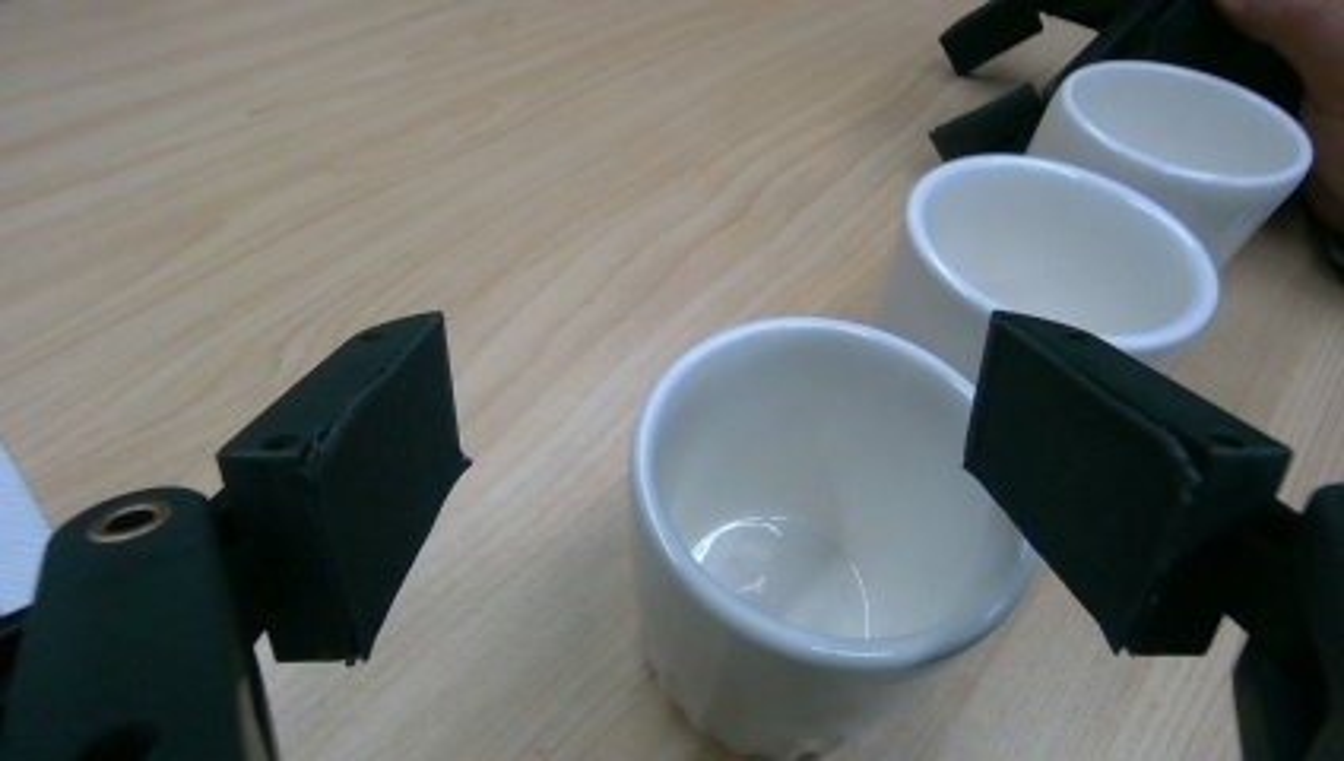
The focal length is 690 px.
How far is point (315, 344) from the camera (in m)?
0.210
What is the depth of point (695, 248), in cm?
24.6
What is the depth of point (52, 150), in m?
0.267
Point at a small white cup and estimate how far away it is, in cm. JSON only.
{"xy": [1149, 122], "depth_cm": 21.4}
